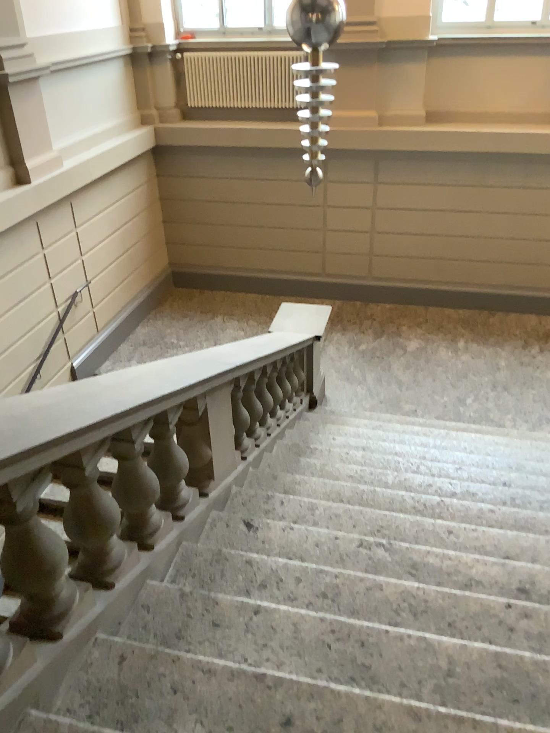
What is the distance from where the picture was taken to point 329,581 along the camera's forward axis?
2.45 m

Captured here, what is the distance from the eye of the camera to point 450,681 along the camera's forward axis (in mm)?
1871

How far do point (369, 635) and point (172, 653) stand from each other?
0.67 meters

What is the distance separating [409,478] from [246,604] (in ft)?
5.99

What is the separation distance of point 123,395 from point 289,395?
3.00 m

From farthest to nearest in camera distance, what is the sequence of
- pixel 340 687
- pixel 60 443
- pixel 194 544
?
pixel 194 544, pixel 340 687, pixel 60 443

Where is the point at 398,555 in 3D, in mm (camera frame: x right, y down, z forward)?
(554, 878, 2705)

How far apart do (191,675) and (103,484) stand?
2.20ft

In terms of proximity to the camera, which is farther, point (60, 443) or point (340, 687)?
point (340, 687)

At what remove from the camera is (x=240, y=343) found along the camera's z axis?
11.4 ft

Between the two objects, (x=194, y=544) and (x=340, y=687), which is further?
(x=194, y=544)

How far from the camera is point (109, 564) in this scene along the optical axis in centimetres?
213

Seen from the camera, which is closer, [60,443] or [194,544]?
[60,443]

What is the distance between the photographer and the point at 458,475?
388 cm

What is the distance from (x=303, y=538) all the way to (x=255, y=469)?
904 mm

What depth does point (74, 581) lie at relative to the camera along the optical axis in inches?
77.2

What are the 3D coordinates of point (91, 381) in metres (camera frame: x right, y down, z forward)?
(-0.61, 0.07, 2.04)

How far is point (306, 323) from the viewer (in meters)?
4.45

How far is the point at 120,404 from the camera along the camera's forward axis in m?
1.88

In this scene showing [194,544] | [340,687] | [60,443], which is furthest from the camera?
[194,544]

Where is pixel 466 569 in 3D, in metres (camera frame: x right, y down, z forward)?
(0.83, 0.90, 2.60)

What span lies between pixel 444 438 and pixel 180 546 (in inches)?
111

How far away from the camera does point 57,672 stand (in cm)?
172
